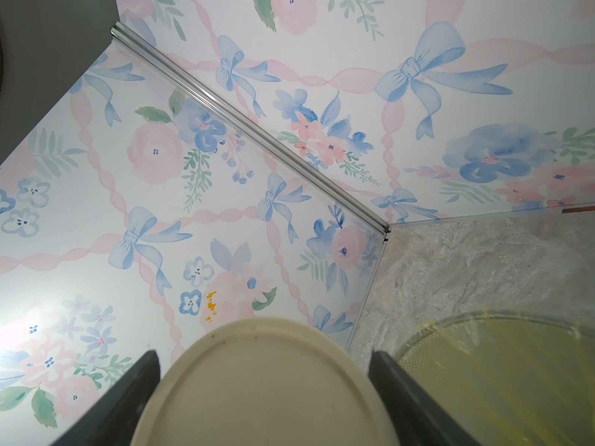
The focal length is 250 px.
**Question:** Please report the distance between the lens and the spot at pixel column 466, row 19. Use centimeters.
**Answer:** Approx. 35 centimeters.

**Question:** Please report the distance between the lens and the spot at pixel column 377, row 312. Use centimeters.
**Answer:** Approx. 73 centimeters.

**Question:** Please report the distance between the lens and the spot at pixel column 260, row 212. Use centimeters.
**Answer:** Approx. 72 centimeters.

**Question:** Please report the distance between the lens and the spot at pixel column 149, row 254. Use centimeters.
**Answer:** Approx. 56 centimeters.

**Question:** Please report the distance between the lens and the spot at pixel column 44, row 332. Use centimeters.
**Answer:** Approx. 46 centimeters.

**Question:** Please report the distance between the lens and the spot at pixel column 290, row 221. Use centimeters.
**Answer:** Approx. 76 centimeters.

